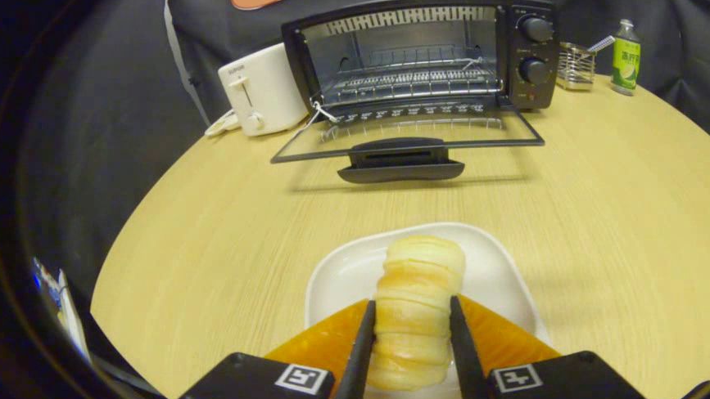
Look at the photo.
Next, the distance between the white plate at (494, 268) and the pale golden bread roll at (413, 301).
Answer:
Just about 0.068 metres.
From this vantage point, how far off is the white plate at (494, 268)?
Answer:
I'd say 0.151 metres.
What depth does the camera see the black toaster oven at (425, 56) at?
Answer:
The camera is 0.436 metres from the black toaster oven at (425, 56).
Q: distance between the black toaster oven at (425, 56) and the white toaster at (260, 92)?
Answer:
About 0.324 metres apart.
